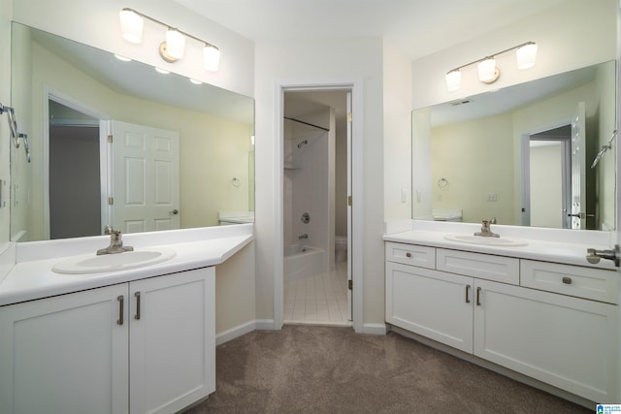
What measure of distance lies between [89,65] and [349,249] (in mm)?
2049

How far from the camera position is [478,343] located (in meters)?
1.61

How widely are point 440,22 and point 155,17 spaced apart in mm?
1948

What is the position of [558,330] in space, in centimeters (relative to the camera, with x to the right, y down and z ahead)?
(127, 63, 135)

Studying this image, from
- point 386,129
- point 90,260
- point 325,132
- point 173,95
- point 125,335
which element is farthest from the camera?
point 325,132

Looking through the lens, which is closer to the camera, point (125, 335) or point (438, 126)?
point (125, 335)

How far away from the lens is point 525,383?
1508 millimetres

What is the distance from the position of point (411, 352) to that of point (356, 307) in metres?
0.48

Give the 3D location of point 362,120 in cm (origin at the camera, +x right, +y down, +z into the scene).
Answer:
(41, -68, 208)

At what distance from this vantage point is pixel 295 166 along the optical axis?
14.1 feet

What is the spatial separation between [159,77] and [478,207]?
251 centimetres

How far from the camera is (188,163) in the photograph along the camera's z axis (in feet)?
6.23

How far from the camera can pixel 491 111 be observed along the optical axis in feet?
6.70

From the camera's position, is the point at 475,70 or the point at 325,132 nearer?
the point at 475,70

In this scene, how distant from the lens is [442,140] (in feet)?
7.45

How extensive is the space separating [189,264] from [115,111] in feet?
3.51

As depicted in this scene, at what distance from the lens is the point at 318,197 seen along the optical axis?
4172 millimetres

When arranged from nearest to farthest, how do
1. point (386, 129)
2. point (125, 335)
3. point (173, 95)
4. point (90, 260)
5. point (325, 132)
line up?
point (125, 335)
point (90, 260)
point (173, 95)
point (386, 129)
point (325, 132)

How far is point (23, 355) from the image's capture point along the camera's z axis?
88 cm

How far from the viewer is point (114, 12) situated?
1514mm

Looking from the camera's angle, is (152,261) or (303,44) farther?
(303,44)

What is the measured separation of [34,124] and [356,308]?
89.0 inches

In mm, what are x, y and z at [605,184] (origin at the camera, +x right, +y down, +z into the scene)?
(1716, -130, 1528)
